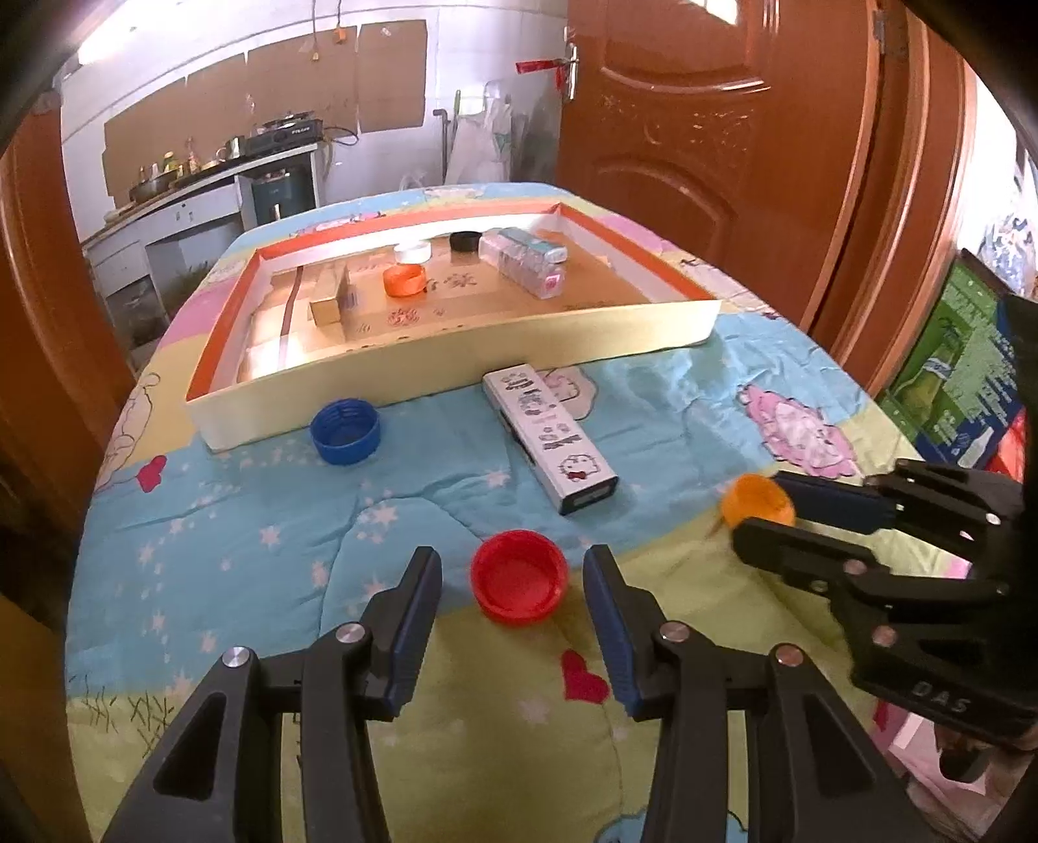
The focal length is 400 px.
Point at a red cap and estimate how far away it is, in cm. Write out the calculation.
Location: (520, 574)
Edge pixels: (473, 592), (565, 561)
Span in the image = sqrt((565 - 473)**2 + (592 - 561)**2) = 97 px
True span ~ 3.1 cm
Distance = focal length * true span / span in the image = 400 * 3.1 / 97 = 12.8 cm
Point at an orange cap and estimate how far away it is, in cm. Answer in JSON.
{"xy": [754, 496], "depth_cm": 13.6}
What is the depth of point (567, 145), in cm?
84.5
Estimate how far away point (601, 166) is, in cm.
77.1
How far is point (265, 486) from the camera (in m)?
0.14
